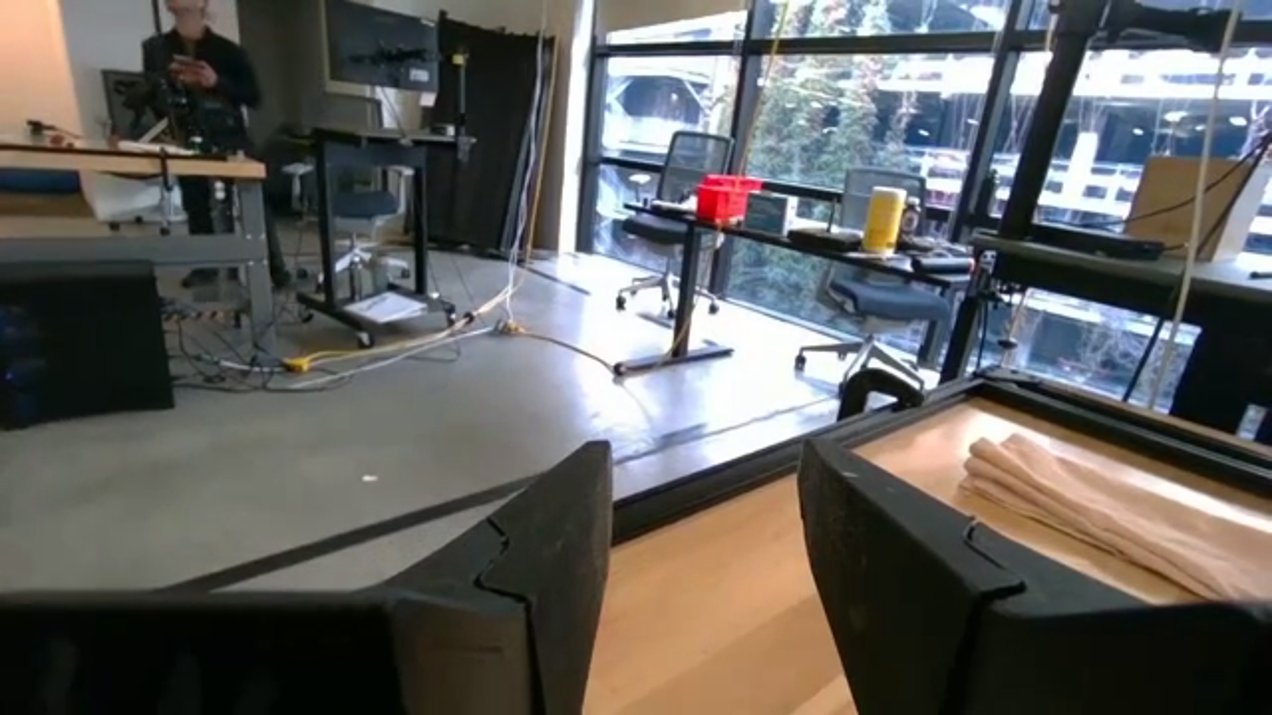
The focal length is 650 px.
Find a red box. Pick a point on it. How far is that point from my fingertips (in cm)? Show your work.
Where the fingertips would meet: pixel (701, 476), depth ≈ 11.0 cm
Red box: pixel (726, 195), depth ≈ 257.6 cm
Forward = object depth − fingertip depth = 257.6 − 11.0 = 246.6 cm
Right of the fingertips ≈ 32.7 cm
Down from the fingertips ≈ -69.5 cm
Total distance = √(forward² + right² + down²) = √(246.6² + 32.7² + (-69.5)²) = 258.3 cm
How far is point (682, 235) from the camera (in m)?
3.18
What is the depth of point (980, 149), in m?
3.20
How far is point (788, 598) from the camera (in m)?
0.38
